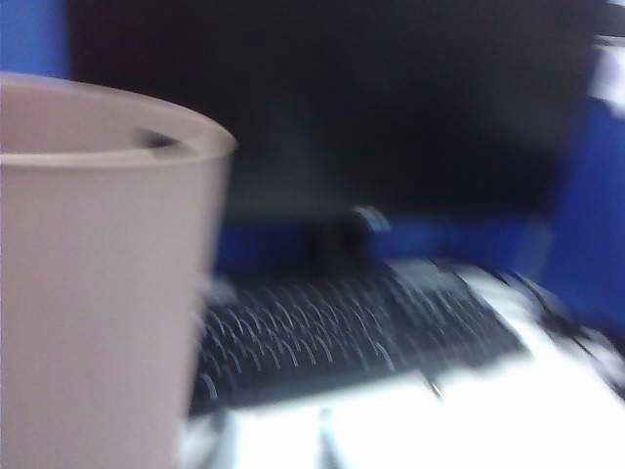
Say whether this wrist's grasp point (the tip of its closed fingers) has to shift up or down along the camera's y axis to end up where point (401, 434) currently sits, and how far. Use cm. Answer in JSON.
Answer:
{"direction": "down", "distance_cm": 13.8}

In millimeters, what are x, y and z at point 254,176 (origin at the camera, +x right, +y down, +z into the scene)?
(-63, -56, 418)

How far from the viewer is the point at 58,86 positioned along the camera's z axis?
0.299m

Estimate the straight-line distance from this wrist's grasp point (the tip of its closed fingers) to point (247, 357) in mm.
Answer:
330

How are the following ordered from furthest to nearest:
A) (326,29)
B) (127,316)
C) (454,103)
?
1. (454,103)
2. (326,29)
3. (127,316)

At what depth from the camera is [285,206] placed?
0.446 m

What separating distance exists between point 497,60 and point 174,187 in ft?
1.451

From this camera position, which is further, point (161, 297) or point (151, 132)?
point (151, 132)

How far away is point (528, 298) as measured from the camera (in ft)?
2.307

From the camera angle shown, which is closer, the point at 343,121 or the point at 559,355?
the point at 343,121

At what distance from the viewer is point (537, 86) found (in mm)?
521

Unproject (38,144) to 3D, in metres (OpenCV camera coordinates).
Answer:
(-0.193, -0.063, 0.305)

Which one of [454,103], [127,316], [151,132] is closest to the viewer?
[127,316]

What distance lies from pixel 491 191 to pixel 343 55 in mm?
268

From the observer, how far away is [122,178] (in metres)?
0.143

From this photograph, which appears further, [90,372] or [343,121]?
[343,121]

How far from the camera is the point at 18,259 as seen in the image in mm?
137

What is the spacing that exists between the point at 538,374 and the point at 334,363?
0.847ft

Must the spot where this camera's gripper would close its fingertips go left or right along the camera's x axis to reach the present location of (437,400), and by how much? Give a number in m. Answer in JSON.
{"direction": "right", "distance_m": 0.126}

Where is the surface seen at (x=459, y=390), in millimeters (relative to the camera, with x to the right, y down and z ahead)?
(145, 162, 467)

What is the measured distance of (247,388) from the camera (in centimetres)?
38.0

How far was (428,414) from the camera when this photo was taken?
42.4 centimetres

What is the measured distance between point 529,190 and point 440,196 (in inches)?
5.77

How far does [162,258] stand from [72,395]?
0.061 metres

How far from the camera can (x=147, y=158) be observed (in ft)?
0.496

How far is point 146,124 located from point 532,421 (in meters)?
0.441

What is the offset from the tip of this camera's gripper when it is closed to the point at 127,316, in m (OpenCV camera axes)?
(-0.061, -0.009, 0.068)
